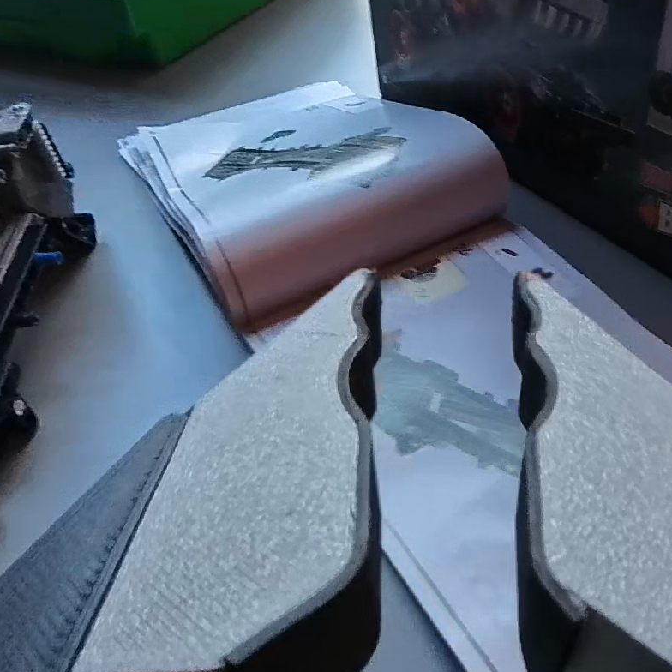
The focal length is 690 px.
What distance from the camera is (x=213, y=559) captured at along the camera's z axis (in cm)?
7.7

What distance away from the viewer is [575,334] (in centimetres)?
10.8

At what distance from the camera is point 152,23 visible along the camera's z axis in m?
0.457

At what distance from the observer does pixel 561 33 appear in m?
0.256

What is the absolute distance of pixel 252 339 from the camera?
26.4 centimetres

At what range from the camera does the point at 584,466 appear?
0.082 metres

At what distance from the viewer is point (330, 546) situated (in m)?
0.076
